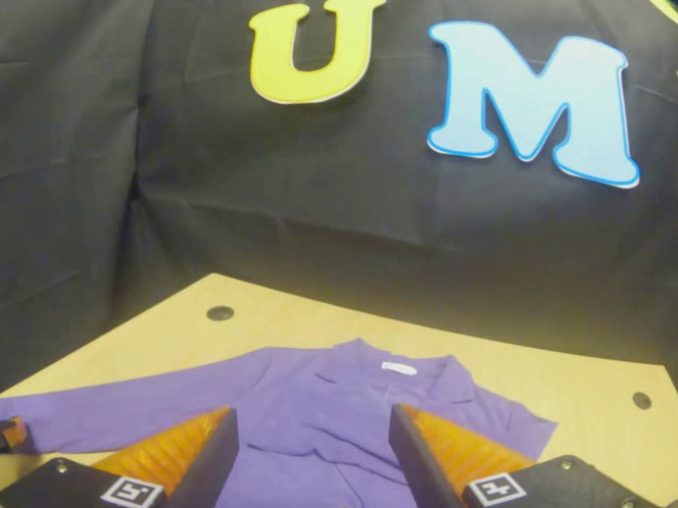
Q: Based on this photo, what's the distance between the purple garment near (321, 466) and the long sleeve near (108, 405), in cm? Reply in plain English.
A: Measured point to point, the purple garment near (321, 466) and the long sleeve near (108, 405) are 29.3 centimeters apart.
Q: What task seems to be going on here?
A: A robot or hand-held gripper seems to be about to fold or arrange a purple shirt on a table.
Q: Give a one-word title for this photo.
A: Laundry
Q: Could you estimate how far the purple garment near (321, 466) is from the camera, in cm? Reply in plain English.
A: Seen from the camera, the purple garment near (321, 466) lies at a depth of 28.5 centimeters.
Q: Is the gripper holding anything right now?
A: No, its fingers are open and don't seem to be holding anything.
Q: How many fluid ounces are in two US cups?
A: 16 fluid ounces
